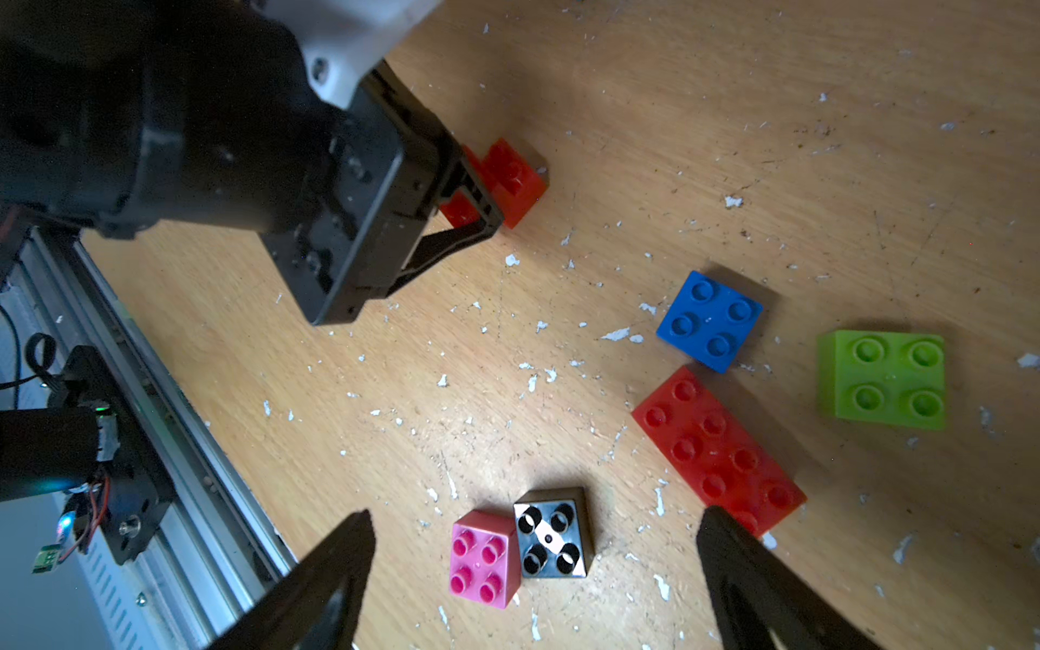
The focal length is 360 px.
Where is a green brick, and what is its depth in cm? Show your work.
Position in the image: (883, 375)
Edges: (879, 422), (884, 333)
Size in pixels = sqrt((884 - 879)**2 + (422 - 333)**2) = 89 px
Actual size ~ 3.1 cm
Depth = focal length * actual size / size in pixels = 360 * 3.1 / 89 = 12.5 cm
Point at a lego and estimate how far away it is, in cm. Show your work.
Position in the image: (716, 456)
Edges: (688, 483), (746, 431)
Size in pixels = sqrt((746 - 688)**2 + (483 - 431)**2) = 78 px
Actual size ~ 3.1 cm
Depth = focal length * actual size / size in pixels = 360 * 3.1 / 78 = 14.3 cm
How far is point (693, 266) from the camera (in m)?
0.180
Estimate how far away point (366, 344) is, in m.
0.245
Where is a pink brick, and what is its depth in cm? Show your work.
Position in the image: (485, 553)
Edges: (450, 556), (519, 562)
Size in pixels = sqrt((519 - 450)**2 + (562 - 556)**2) = 69 px
Actual size ~ 3.4 cm
Depth = focal length * actual size / size in pixels = 360 * 3.4 / 69 = 17.7 cm
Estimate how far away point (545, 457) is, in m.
0.193
